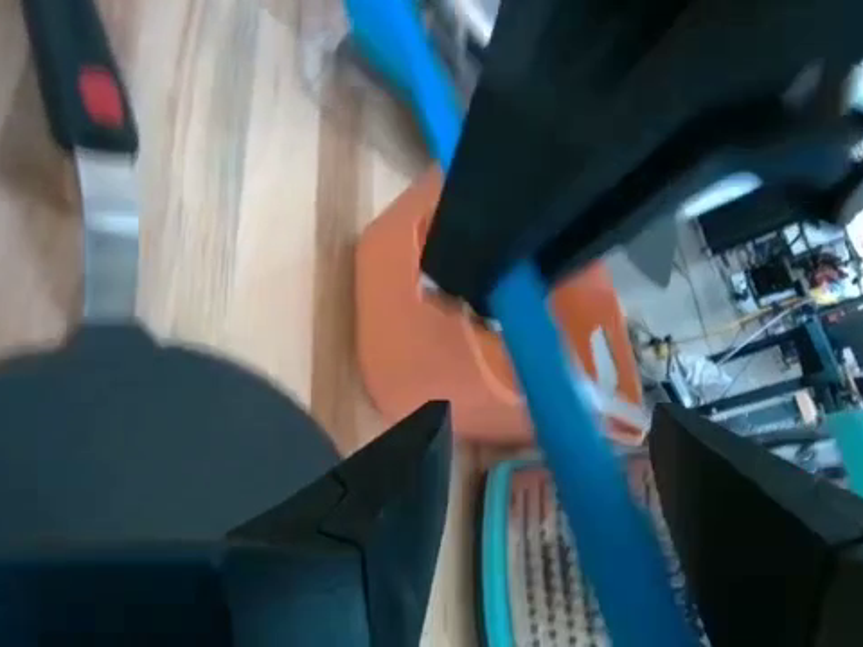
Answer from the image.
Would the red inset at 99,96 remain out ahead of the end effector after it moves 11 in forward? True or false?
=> false
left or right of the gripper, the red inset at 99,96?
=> left
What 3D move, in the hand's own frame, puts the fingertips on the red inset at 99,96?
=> left by 5.9 in / up by 2.3 in / forward by 4.8 in
